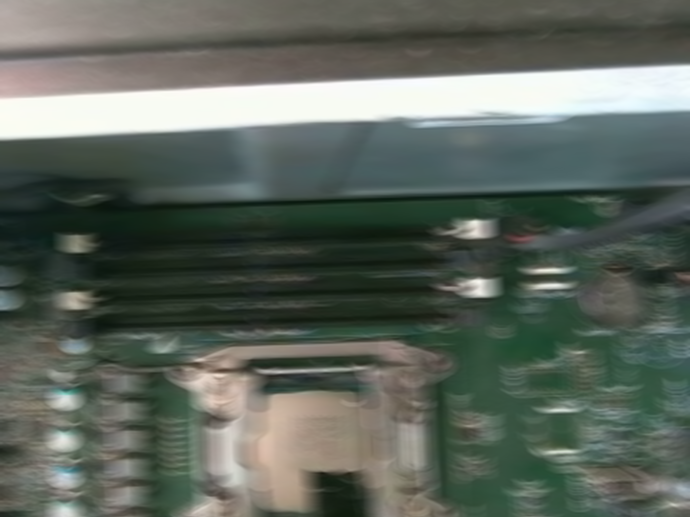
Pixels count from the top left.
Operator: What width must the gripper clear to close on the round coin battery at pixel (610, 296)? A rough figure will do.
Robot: 2 cm.
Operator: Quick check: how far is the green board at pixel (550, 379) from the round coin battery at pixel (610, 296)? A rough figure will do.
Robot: 4 cm.
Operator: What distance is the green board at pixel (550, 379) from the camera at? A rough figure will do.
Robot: 21 cm.
